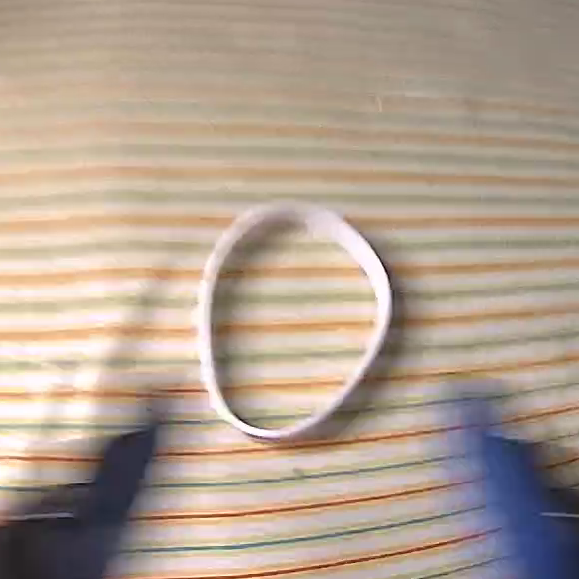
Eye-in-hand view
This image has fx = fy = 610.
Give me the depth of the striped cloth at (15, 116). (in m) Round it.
That's 0.20 meters.
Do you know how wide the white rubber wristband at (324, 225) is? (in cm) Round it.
Something like 6 centimeters.
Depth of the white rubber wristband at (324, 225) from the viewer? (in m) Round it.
The white rubber wristband at (324, 225) sits about 0.21 meters away.
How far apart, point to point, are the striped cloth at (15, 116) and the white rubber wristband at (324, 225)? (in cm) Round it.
Around 12 centimeters, point to point.
